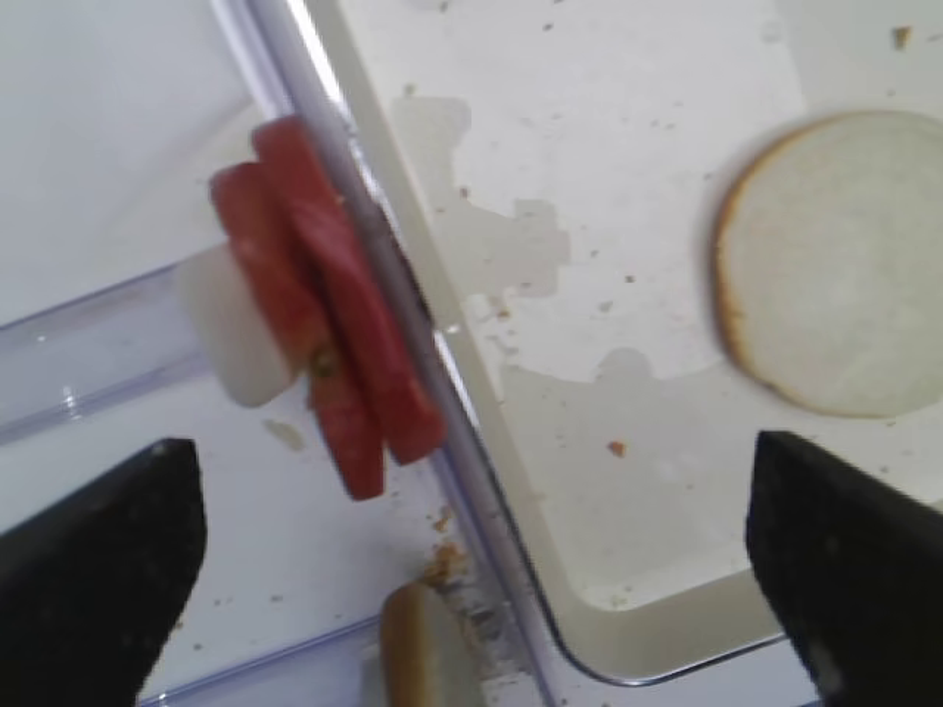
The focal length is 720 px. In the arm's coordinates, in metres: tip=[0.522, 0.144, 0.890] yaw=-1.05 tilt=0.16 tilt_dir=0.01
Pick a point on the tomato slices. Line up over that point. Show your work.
Tomato slices: at (317, 339)
Going straight down, the gripper lands at: (446, 331)
Error right in the image ≈ -0.033 m
Error up in the image ≈ 0.011 m
Image right, in the arm's axes = (cos(yaw), sin(yaw)) = (cos(-1.05), sin(-1.05)) = (0.498, -0.867)
Image up, in the arm's axes = (-sin(yaw), cos(yaw)) = (0.867, 0.498)
Move = error right × image right + error up × image up = -0.033 × (0.498, -0.867) + 0.011 × (0.867, 0.498) = (-0.007, 0.034) m
New position = tip + move = (0.522, 0.144) + (-0.007, 0.034) = (0.515, 0.178) m
Length of the move = √((-0.007)² + 0.034²) = 0.035 m
Lined up already (within 0.02 m)? 0.035 ≥ 0.02, so no
